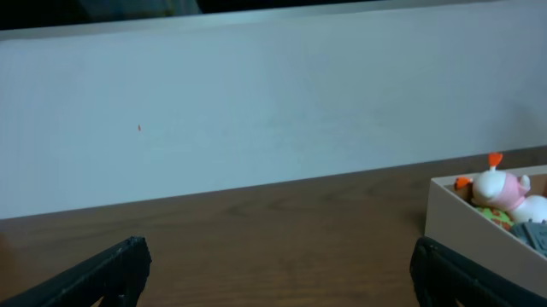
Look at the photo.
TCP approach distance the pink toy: 8.9 inches
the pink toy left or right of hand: right
